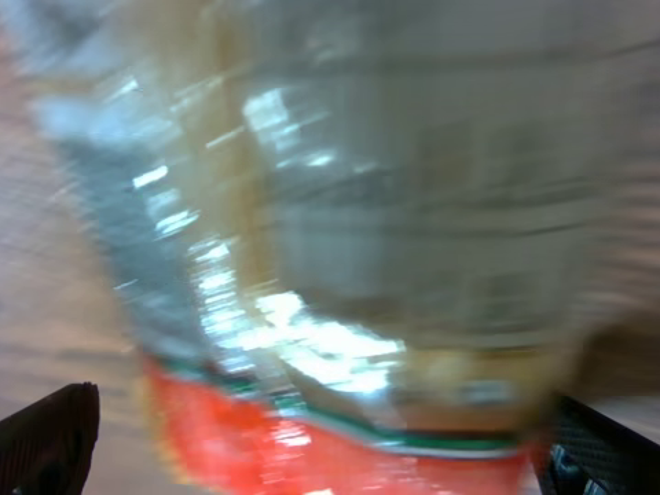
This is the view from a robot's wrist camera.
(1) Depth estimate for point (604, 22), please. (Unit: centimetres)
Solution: ~6.2 cm
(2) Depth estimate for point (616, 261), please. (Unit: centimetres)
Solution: ~7.8 cm
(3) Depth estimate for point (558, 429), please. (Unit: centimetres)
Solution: ~8.4 cm
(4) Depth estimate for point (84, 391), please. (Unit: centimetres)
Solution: ~8.9 cm
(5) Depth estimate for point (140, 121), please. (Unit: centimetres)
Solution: ~9.1 cm
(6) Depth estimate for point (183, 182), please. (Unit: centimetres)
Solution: ~9.4 cm
